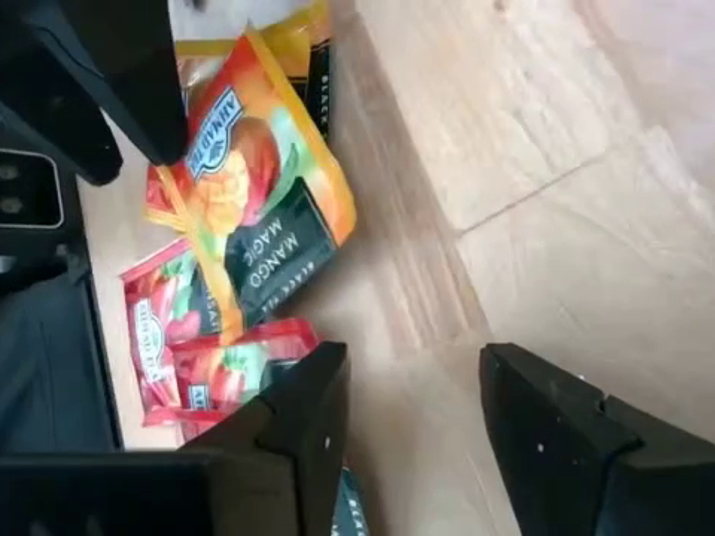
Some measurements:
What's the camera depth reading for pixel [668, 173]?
3.3 inches
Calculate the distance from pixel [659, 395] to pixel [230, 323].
4.3 inches
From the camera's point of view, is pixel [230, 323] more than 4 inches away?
Yep
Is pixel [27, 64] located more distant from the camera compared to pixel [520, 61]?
Yep
